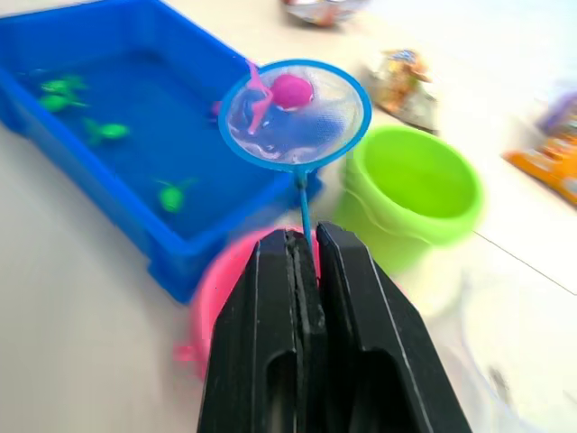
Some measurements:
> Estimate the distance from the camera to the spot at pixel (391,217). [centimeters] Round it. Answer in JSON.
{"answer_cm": 25}
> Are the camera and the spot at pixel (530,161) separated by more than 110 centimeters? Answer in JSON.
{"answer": false}
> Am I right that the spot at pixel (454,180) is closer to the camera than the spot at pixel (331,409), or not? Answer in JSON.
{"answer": false}
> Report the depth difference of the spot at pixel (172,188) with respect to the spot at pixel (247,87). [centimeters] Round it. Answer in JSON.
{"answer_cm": 12}
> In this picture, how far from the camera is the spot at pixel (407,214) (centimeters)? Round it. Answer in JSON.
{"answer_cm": 25}
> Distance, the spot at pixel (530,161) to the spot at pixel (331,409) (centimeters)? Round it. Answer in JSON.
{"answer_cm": 55}
